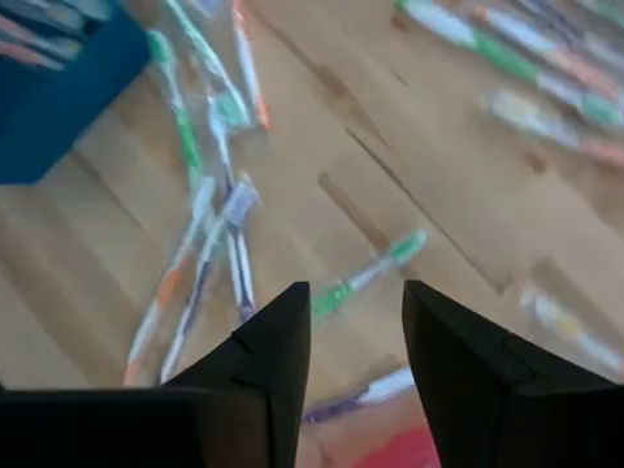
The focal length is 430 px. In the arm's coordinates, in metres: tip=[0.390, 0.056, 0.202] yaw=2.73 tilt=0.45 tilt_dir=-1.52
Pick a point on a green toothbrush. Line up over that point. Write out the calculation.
Green toothbrush: at (159, 43)
Spot straight below the gripper: (398, 266)
Gap right in the image ≈ -0.185 m
Gap up in the image ≈ 0.174 m
Image right, in the arm's axes = (cos(yaw), sin(yaw)) = (cos(2.73), sin(2.73)) = (-0.916, 0.400)
Image up, in the arm's axes = (-sin(yaw), cos(yaw)) = (-0.400, -0.916)
Move = gap right · image right + gap up · image up = -0.185 · (-0.916, 0.400) + 0.174 · (-0.400, -0.916) = (0.100, -0.233) m
Goal = tip + move = (0.390, 0.056) + (0.100, -0.233) = (0.490, -0.177) m
Length of the move = √(0.100² + (-0.233)²) = 0.254 m
Lined up to begin with (within 0.02 m)? 0.254 ≥ 0.02, so no
